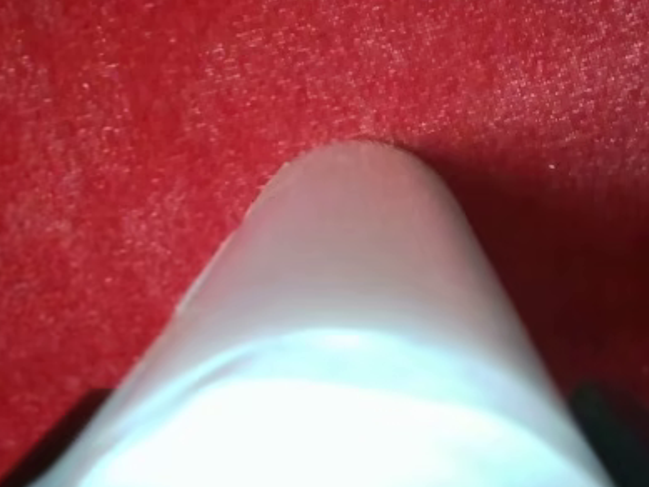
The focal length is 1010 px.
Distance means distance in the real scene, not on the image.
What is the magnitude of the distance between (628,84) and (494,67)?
0.091 ft

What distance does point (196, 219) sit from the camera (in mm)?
224

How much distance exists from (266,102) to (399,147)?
0.031 m

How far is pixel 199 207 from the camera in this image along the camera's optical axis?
0.734 ft

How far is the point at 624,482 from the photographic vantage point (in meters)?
0.097

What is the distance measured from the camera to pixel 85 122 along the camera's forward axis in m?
0.221

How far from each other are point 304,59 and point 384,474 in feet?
0.476

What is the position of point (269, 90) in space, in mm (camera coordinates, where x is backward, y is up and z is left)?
(-217, 33, 12)

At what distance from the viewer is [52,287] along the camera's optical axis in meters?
0.230

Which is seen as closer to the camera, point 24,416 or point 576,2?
point 576,2

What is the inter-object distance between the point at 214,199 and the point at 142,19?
4.2cm

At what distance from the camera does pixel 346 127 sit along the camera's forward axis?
0.218 metres

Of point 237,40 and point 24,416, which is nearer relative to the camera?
point 237,40

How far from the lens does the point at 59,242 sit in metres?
0.228

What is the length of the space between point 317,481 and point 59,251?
6.21 inches

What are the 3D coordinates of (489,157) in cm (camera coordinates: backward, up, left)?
(-21.7, 1.8, -3.5)

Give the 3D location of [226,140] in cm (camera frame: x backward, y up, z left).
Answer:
(-22.0, 2.2, 2.2)

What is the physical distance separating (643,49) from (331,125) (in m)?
0.067

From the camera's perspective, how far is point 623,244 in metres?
0.219

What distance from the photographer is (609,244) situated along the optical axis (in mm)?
219
